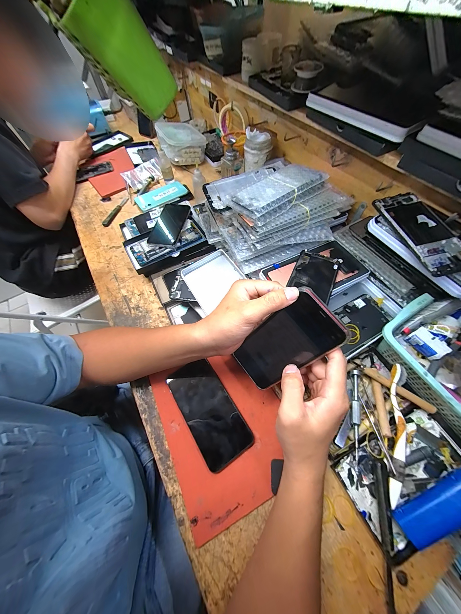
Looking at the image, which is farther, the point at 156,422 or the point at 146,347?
the point at 156,422

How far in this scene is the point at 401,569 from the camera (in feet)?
0.776

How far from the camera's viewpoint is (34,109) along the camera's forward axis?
0.859 m

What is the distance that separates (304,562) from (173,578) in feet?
0.925

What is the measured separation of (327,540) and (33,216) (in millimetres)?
860

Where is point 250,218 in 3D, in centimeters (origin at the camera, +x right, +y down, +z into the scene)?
(3.3, -14.5, 33.1)

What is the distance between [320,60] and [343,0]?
0.391 metres

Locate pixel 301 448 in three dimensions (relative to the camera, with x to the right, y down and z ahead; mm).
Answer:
(73, 145, 208)

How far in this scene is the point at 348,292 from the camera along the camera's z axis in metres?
0.387

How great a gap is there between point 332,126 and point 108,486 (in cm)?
65.5

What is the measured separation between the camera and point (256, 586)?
7.94 inches

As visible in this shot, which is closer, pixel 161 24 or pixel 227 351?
pixel 227 351

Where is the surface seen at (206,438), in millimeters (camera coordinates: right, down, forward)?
(-35, 193, 296)

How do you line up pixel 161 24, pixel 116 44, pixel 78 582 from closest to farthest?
pixel 78 582 < pixel 116 44 < pixel 161 24

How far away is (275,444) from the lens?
0.297 m

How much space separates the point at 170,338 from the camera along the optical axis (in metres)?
0.271

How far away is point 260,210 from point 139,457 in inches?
19.92

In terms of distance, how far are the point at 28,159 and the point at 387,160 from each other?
2.546ft

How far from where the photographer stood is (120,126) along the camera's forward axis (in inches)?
33.56

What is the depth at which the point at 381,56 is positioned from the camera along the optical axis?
1.035 feet

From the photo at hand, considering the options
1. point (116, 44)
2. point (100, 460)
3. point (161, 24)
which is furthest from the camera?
point (161, 24)

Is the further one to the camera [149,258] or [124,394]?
[124,394]

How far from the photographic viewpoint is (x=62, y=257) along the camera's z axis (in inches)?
24.47
